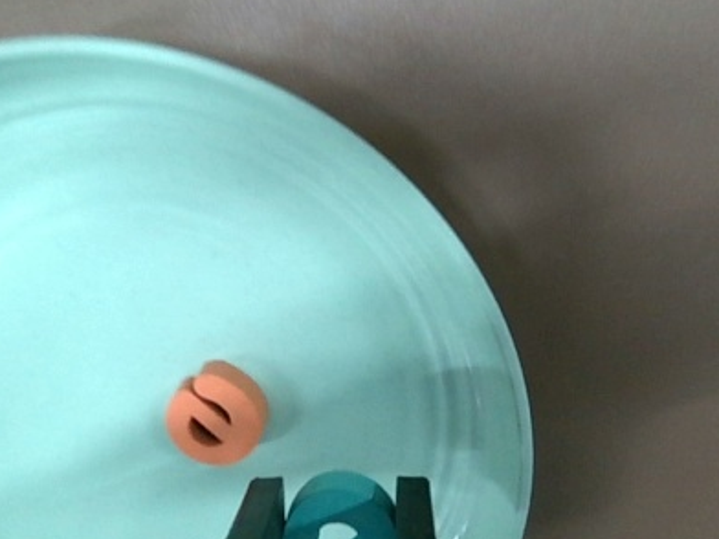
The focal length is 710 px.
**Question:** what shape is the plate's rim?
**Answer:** The rim is a smooth round curve.

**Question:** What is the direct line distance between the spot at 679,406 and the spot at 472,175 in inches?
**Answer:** 3.3

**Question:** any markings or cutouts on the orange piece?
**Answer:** a curved slit and a dark opening

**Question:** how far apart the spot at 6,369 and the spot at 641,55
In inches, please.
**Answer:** 7.0

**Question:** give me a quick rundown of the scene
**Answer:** A light turquoise plate sits on a plain brownish-grey surface, with a small, rounded orange piece resting on it. At the bottom edge, dark gripper fingers are on either side of a teal rounded object with an opening in it.

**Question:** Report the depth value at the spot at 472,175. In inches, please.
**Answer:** 6.8

